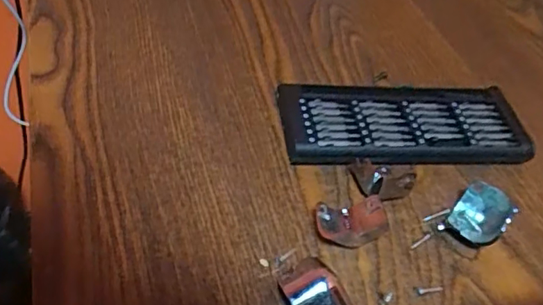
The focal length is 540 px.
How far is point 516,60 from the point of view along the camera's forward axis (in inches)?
16.07

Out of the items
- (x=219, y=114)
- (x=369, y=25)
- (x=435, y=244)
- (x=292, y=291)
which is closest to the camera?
(x=292, y=291)

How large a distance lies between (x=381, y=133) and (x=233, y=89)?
99mm

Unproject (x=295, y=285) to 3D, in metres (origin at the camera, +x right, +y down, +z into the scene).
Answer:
(0.011, 0.063, 0.257)

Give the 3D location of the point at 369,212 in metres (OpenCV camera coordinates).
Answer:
(0.052, 0.032, 0.289)

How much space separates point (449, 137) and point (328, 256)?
0.113 metres

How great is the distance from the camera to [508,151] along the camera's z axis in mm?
335

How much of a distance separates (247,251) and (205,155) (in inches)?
2.58

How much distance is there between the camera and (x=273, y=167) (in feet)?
1.048

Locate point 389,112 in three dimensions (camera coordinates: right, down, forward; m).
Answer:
(0.073, -0.025, 0.337)

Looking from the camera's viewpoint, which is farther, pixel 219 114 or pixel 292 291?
pixel 219 114

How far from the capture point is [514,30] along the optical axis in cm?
43.3

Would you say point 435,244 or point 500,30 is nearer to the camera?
point 435,244

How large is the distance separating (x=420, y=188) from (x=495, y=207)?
0.041 metres

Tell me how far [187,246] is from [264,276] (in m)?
0.043

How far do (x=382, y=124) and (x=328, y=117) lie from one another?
1.33 inches

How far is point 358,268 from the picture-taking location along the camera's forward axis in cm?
28.2

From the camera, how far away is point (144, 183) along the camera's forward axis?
0.304 metres

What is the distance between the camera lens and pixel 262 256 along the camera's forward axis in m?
0.279

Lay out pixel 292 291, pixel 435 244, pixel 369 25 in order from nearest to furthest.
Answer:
pixel 292 291 → pixel 435 244 → pixel 369 25

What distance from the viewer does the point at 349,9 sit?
42.3 centimetres

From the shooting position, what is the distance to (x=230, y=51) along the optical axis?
37.1 cm
